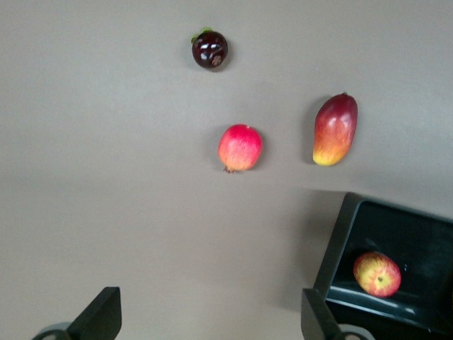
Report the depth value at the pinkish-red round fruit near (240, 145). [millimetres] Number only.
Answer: 503
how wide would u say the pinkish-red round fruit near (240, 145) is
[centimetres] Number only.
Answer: 7.2
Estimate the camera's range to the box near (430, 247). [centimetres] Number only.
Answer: 57.1
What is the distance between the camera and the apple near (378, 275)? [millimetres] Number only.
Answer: 523
